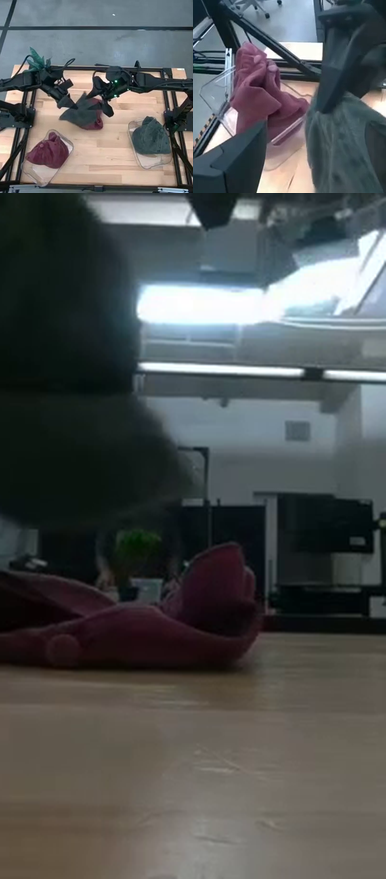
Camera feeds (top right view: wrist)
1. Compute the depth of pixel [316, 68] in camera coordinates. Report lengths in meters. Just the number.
0.625
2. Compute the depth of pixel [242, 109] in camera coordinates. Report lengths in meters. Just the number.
0.378
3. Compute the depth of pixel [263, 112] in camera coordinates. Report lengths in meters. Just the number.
0.375
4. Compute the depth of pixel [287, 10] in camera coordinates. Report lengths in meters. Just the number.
3.200
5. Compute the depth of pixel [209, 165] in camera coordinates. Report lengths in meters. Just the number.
0.063
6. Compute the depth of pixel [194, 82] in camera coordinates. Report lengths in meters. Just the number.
2.554
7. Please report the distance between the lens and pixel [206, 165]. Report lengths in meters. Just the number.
0.063
